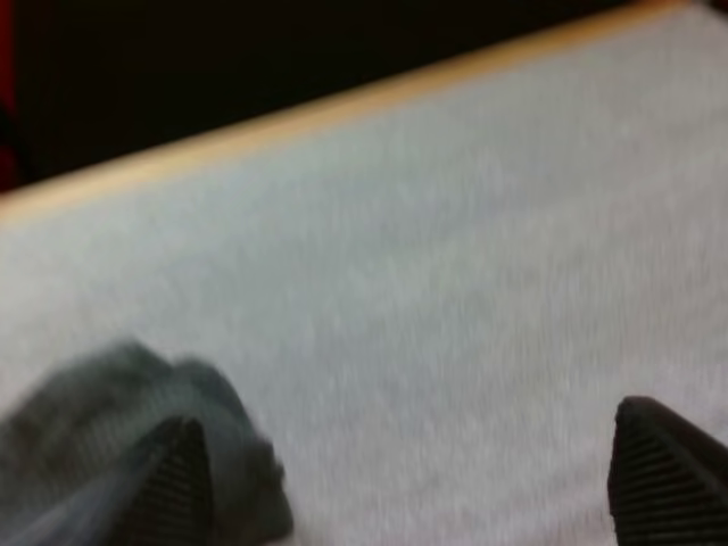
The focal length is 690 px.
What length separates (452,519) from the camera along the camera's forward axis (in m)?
0.382

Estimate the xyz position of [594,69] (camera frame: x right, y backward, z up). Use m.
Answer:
(0.230, -0.745, 0.230)

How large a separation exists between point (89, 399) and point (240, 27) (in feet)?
2.794

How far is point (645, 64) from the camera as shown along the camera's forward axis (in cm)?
74.0

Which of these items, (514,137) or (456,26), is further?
(456,26)

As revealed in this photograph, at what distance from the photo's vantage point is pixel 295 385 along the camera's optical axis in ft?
1.539

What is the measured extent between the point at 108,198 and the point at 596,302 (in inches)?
18.36

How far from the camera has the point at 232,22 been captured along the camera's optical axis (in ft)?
3.599

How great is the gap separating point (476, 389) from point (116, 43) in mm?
984

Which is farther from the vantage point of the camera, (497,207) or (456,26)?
(456,26)

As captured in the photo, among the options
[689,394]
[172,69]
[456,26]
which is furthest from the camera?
[172,69]

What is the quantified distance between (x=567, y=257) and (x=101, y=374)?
0.337 meters

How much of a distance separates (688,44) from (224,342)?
60.1cm

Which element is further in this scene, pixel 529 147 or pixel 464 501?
pixel 529 147

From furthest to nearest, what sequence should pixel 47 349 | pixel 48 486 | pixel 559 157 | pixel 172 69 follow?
1. pixel 172 69
2. pixel 559 157
3. pixel 47 349
4. pixel 48 486

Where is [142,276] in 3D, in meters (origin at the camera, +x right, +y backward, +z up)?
(-0.196, -0.579, 0.007)

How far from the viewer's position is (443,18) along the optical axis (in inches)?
38.50

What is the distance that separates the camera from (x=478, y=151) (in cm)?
65.8

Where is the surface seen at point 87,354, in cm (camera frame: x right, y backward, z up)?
(-21.6, -51.6, -5.1)

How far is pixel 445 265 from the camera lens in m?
0.542

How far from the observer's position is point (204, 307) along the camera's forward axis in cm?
54.1

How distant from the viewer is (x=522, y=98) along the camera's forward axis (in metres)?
0.722

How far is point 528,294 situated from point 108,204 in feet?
1.353
